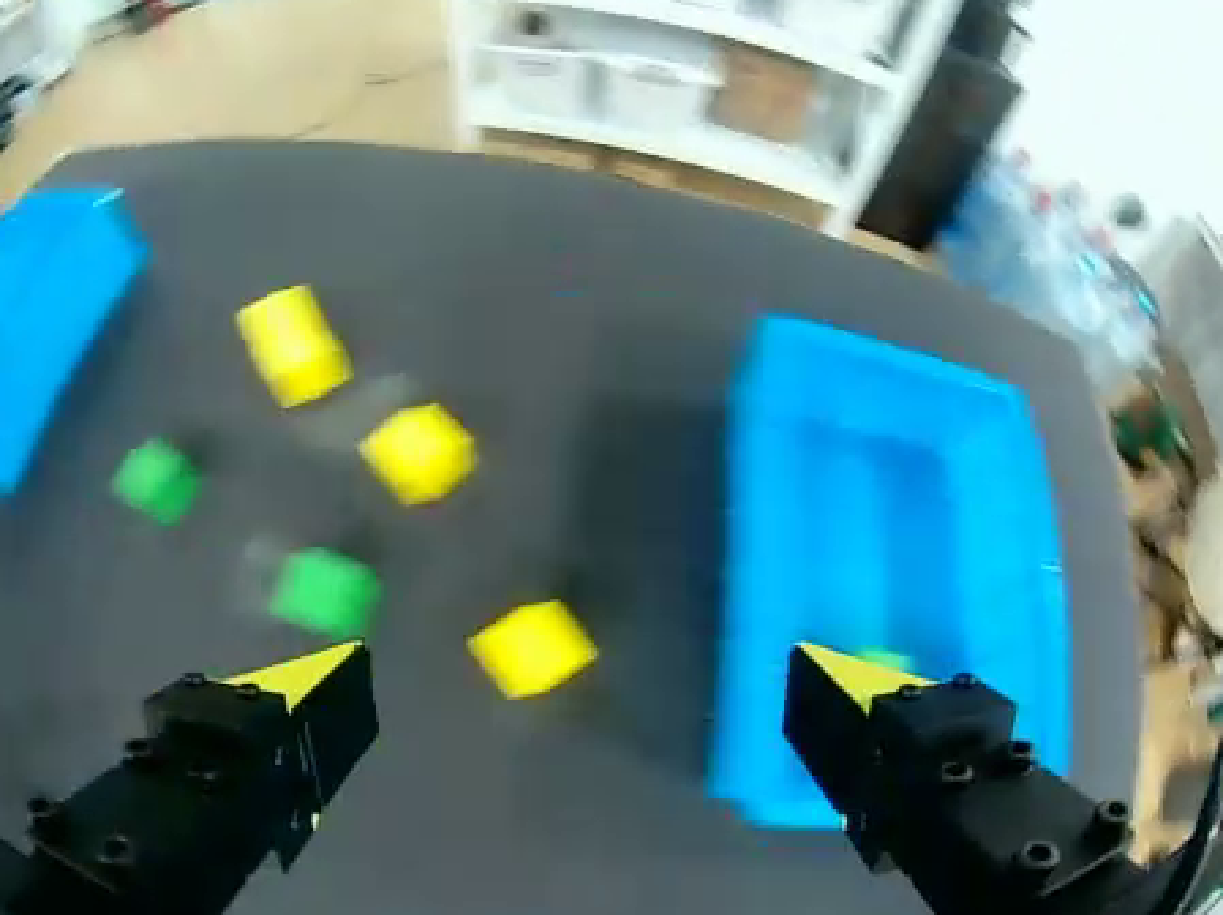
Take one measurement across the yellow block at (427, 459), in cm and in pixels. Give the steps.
True size ≈ 4.5 cm
Edge pixels: (393, 418), (452, 489)
Size in pixels = √((452 − 393)² + (489 − 418)²) = 92 px
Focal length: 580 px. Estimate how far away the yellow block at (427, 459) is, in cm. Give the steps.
Depth = focal length × true size / size in pixels = 580 × 4.5 / 92 = 28.4 cm
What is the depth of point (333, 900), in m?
0.183
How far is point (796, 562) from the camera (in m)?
0.279
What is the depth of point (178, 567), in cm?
24.4
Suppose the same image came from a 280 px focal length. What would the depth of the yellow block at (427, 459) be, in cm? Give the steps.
Depth = focal length × true size / size in pixels = 280 × 4.5 / 92 = 13.7 cm
